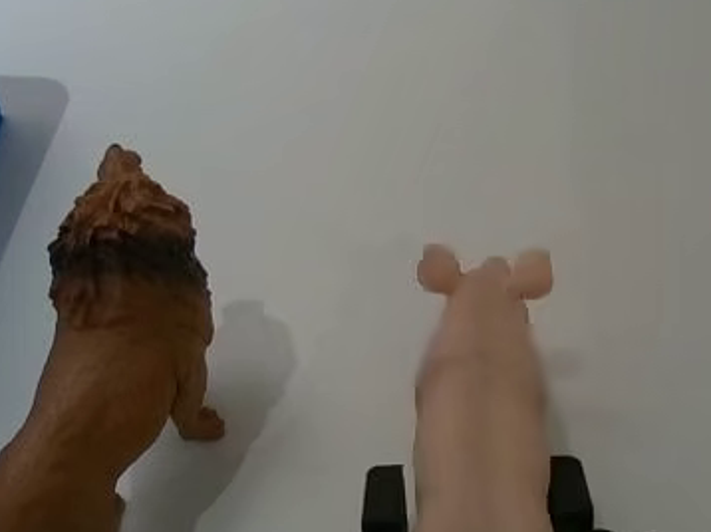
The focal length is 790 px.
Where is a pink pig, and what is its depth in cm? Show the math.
Pixel: (479, 413)
Edges: (414, 446), (549, 446)
Span in the image = 549 − 414 = 135 px
Actual span ≈ 2.8 cm
Distance = focal length × actual span ÷ span in the image = 790 × 2.8 ÷ 135 = 16.4 cm
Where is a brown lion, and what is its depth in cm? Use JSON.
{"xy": [108, 392], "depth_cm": 16.2}
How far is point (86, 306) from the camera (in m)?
0.16
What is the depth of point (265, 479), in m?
0.20
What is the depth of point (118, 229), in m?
0.16
